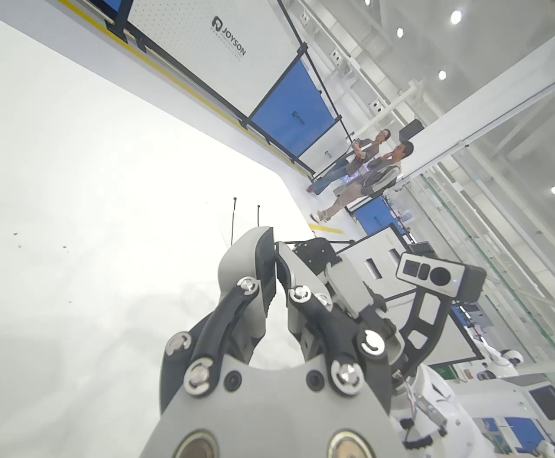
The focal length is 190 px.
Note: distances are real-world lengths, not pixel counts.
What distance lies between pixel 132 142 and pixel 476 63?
4.229m

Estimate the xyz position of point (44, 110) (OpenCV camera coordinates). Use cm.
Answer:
(-23.0, -12.2, 19.9)

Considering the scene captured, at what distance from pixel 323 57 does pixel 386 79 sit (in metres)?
1.188

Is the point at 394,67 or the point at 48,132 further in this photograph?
the point at 394,67

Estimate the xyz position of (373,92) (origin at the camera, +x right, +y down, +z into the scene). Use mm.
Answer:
(1864, -2435, 3449)

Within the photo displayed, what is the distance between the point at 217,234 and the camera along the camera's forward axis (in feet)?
1.039

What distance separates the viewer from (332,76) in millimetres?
3561

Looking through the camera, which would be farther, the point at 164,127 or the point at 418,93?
the point at 418,93

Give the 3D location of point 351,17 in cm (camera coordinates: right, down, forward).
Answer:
(149.0, -378.5, 346.0)

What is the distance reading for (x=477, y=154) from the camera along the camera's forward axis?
301.8 cm

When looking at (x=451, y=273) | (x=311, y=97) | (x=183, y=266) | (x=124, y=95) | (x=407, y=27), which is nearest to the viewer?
(x=451, y=273)

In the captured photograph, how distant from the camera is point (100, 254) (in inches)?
7.15

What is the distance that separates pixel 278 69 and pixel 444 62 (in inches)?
112.17

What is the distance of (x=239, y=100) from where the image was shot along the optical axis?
2069mm

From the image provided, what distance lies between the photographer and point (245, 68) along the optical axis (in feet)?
5.992

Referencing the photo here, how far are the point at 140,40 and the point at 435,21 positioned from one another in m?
3.837

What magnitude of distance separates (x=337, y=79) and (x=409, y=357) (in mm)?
4577

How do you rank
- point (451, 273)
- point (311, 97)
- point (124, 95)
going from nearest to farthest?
point (451, 273), point (124, 95), point (311, 97)

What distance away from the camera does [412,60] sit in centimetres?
328.6

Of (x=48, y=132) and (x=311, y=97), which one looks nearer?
(x=48, y=132)

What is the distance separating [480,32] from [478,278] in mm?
4026

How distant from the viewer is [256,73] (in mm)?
1894

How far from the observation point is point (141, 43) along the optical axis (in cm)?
147.4
